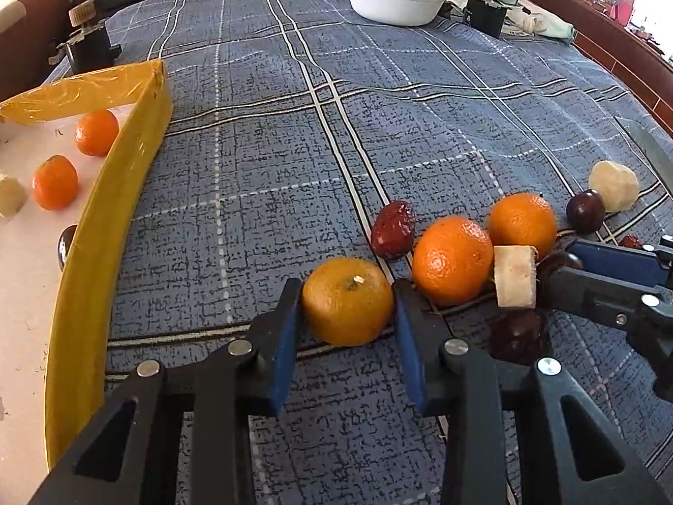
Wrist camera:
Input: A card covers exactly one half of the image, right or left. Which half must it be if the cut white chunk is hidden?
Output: right
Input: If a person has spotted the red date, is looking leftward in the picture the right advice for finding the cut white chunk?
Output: no
